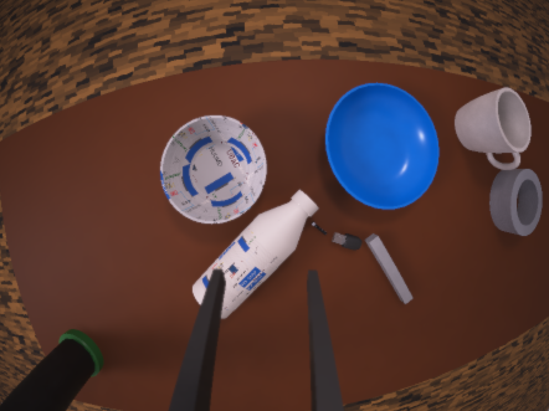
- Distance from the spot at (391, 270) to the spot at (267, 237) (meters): 0.175
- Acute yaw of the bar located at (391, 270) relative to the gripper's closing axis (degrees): 54
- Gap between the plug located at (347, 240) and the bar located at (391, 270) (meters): 0.008
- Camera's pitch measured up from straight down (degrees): 5
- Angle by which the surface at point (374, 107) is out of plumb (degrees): 57
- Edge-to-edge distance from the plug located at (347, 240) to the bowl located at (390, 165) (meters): 0.046
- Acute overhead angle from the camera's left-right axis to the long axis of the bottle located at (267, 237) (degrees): 46
